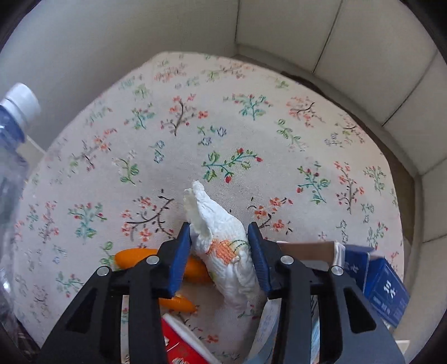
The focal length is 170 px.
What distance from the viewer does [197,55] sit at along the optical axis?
0.237 meters

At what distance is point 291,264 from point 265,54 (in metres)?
0.869

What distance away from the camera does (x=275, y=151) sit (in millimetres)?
160

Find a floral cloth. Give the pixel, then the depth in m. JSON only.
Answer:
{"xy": [246, 118], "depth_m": 0.172}

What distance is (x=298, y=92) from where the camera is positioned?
0.646 feet

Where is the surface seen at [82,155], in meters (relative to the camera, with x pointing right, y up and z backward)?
(-0.168, 0.036, -0.160)

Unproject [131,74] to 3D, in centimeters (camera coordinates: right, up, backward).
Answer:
(-15.9, 19.9, -23.1)

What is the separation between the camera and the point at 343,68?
430 mm

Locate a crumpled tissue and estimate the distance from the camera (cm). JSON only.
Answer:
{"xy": [223, 243], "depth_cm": 10.3}

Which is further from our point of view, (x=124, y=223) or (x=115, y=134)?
(x=115, y=134)

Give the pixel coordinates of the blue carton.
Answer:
[387,291]

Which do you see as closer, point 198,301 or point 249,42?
point 198,301

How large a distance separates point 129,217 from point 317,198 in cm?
17.4

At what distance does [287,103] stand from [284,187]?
0.113 m

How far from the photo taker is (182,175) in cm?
15.1

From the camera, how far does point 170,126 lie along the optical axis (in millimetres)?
168

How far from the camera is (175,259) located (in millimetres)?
79

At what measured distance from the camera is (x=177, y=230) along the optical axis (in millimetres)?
138

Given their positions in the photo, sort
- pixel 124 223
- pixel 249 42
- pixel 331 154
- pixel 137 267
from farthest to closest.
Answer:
pixel 249 42
pixel 331 154
pixel 124 223
pixel 137 267

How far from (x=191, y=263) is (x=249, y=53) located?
2.985 feet
